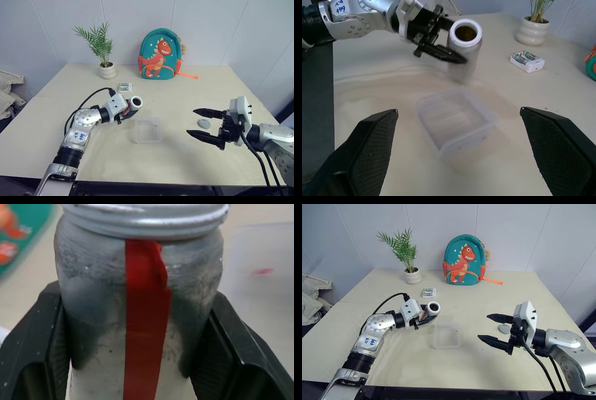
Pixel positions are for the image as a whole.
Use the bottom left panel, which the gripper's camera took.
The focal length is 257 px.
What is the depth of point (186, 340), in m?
0.07
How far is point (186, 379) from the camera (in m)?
0.08
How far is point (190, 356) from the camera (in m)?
0.07
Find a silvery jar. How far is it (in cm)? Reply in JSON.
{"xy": [140, 300], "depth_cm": 5.7}
